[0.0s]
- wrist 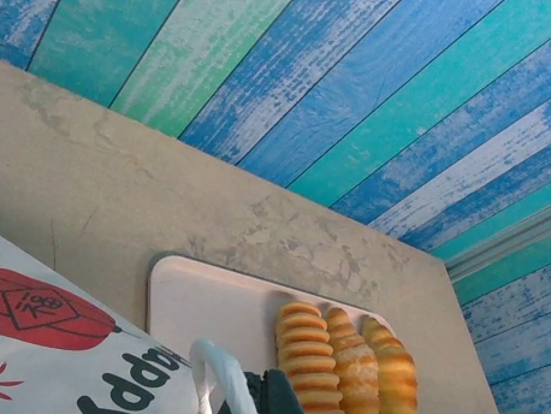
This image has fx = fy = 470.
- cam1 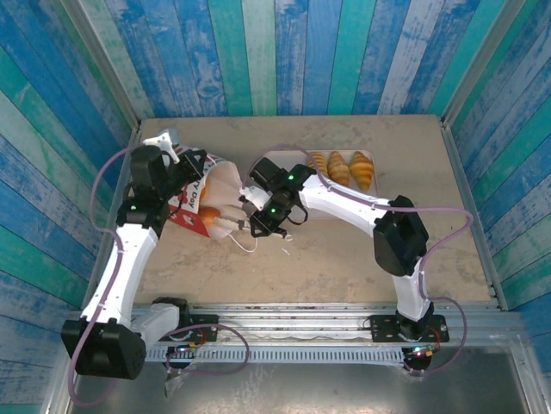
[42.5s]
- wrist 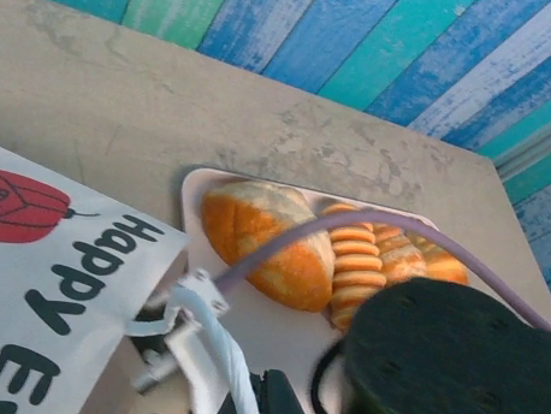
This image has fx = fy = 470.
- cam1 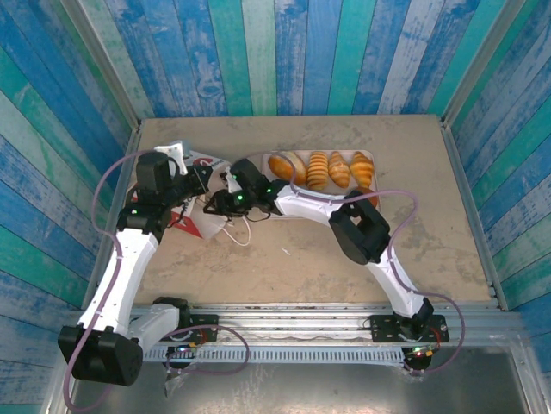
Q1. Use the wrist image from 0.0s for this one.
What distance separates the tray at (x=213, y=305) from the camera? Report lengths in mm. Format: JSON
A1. {"estimate_mm": 480}

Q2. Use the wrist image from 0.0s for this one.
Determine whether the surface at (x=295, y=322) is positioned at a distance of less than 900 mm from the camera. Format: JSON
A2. {"estimate": true}

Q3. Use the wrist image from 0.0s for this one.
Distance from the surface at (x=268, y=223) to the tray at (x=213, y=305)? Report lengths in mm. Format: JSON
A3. {"estimate_mm": 174}

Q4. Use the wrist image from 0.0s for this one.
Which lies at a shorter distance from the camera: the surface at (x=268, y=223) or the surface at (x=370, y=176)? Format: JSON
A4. {"estimate": "surface at (x=268, y=223)"}

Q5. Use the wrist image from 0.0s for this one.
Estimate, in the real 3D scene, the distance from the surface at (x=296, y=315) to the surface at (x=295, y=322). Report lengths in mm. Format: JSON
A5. {"estimate_mm": 10}

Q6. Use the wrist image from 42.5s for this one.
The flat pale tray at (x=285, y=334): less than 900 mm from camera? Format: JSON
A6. {"estimate": true}

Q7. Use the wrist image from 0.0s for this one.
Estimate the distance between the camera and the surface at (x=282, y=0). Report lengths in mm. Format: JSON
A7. {"estimate_mm": 495}

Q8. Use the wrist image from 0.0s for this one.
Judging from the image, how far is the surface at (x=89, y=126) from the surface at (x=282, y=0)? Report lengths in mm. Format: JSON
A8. {"estimate_mm": 243}

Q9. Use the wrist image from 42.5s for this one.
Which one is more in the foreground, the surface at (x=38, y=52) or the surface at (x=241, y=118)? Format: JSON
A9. {"estimate": "surface at (x=38, y=52)"}

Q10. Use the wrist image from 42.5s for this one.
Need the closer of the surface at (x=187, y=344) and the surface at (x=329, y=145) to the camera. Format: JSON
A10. {"estimate": "surface at (x=187, y=344)"}

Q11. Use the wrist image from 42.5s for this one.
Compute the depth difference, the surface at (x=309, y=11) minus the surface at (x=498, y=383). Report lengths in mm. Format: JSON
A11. {"estimate_mm": 442}

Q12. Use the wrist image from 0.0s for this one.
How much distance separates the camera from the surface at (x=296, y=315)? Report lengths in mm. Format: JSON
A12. {"estimate_mm": 511}

